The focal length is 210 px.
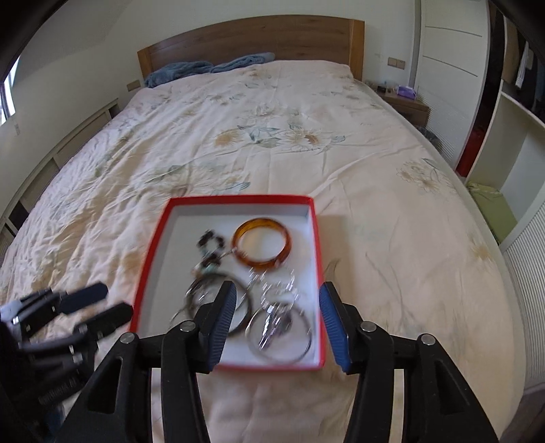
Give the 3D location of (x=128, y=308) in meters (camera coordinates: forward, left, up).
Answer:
(0.121, 0.112, -0.057)

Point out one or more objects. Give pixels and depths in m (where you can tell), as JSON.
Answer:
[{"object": "cream floral quilt", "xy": [392, 222], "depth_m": 0.264}, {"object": "dark beaded bracelet", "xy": [210, 244]}, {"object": "dark bangle", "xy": [235, 307]}, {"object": "nightstand", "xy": [405, 102], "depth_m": 1.084}, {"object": "amber bangle", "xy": [261, 247]}, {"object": "red box", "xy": [150, 252], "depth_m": 0.229}]

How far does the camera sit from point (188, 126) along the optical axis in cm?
54.7

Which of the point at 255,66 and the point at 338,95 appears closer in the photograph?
the point at 338,95

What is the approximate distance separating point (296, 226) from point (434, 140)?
1.478m

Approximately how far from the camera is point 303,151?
1.289ft

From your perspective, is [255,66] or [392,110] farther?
[255,66]

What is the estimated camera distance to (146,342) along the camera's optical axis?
0.218 ft

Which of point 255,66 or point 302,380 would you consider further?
point 255,66

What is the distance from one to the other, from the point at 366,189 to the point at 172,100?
108.2cm

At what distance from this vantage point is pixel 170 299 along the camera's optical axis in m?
0.226

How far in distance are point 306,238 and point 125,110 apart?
154.2cm

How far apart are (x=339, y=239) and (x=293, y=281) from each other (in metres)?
0.081

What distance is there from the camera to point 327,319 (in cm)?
9.9

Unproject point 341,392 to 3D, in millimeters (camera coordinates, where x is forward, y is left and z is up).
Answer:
(156, -63, -157)

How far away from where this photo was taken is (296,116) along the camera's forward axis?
0.529 meters

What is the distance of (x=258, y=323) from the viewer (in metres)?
0.211

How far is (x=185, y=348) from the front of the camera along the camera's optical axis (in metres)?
0.063
